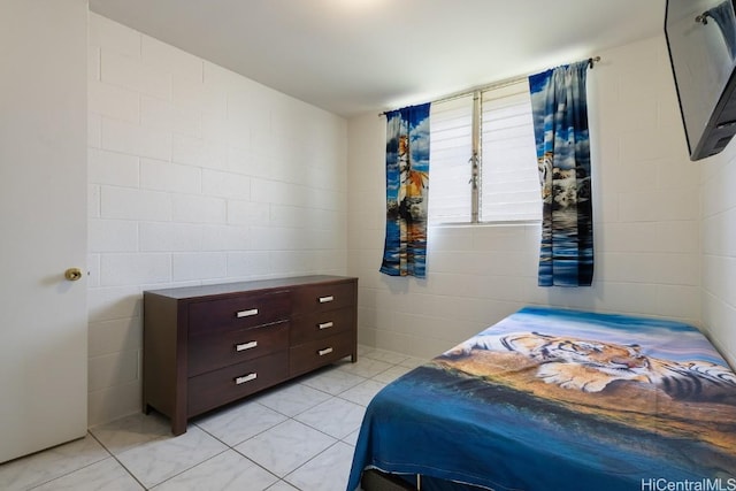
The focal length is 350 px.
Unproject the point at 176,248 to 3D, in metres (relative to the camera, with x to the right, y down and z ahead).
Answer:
(-1.35, 0.02, 2.46)

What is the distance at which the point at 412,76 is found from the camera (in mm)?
2844

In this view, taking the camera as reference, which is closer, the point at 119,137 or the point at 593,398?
the point at 593,398

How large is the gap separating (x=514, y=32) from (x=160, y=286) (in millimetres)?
2860

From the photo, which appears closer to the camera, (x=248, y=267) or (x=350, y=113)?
(x=248, y=267)

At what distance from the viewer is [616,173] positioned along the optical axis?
2389 mm

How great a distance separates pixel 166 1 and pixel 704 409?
3.01 m

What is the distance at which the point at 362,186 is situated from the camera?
12.2 ft

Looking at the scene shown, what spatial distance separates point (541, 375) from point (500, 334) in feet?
1.89

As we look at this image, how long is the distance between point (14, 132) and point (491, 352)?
257 cm

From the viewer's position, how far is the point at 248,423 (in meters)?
2.14

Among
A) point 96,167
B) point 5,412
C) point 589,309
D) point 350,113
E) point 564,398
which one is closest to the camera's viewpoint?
point 564,398

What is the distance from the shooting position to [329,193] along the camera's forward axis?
368cm

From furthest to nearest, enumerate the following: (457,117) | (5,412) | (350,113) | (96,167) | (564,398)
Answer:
(350,113)
(457,117)
(96,167)
(5,412)
(564,398)

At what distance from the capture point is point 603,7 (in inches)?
77.9

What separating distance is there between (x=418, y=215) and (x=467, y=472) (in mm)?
2465

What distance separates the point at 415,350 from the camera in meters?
3.36

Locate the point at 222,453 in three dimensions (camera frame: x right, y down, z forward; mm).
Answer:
(-761, 1089, 1829)

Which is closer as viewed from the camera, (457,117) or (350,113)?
(457,117)

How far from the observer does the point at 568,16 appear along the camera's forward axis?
2059mm

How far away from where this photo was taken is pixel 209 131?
2646 mm

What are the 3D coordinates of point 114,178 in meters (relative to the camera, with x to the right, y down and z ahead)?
(-1.57, -0.41, 2.16)

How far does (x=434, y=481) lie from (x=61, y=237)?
216cm
